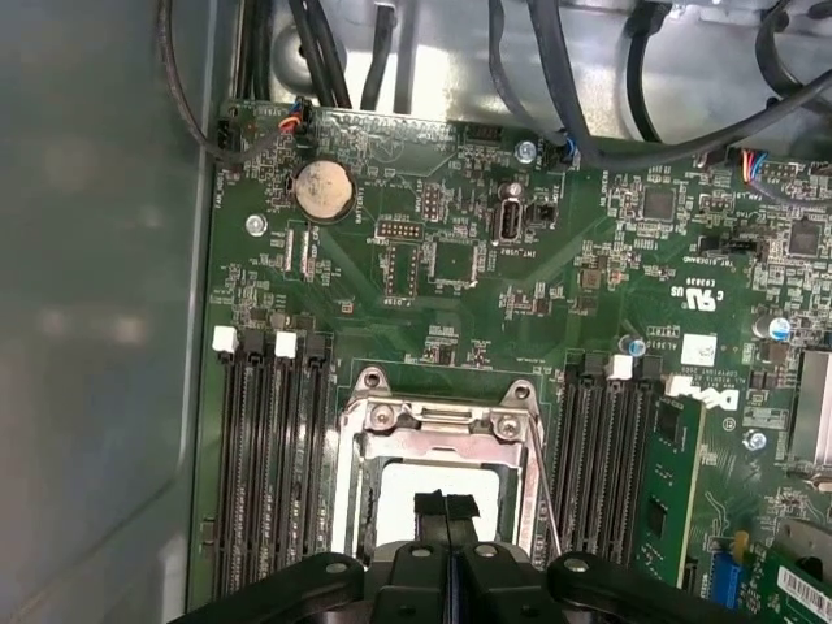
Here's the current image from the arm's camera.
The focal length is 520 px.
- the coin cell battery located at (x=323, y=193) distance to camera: 18.2 cm.
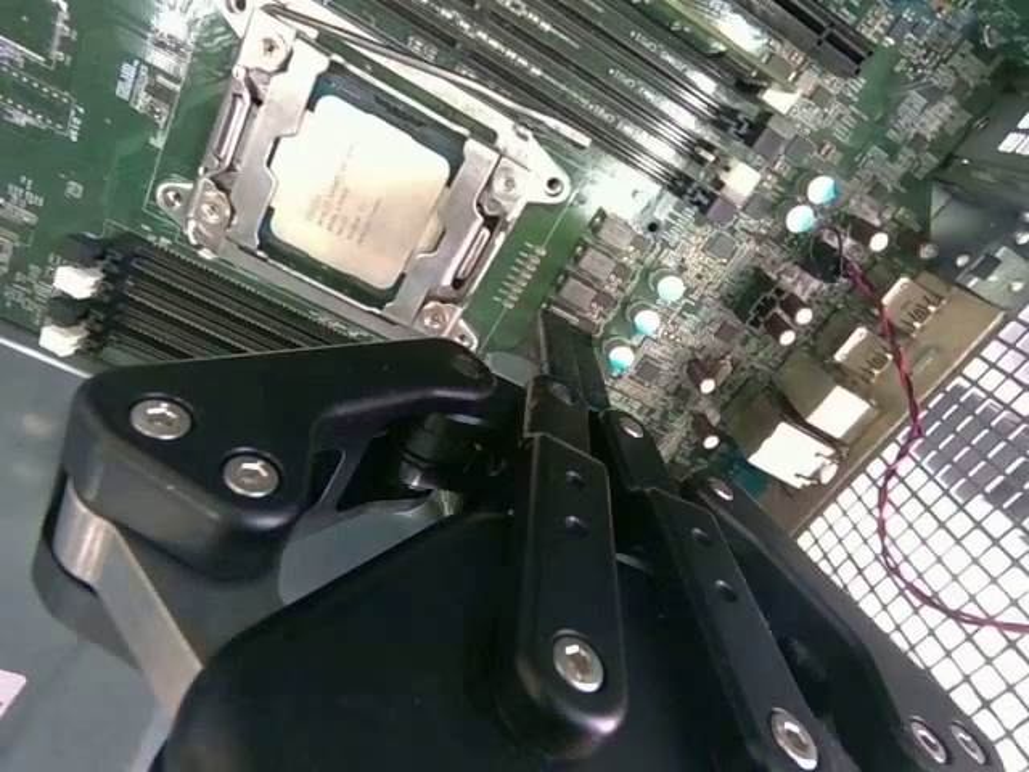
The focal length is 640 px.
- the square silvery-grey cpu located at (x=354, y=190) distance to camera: 17.7 cm.
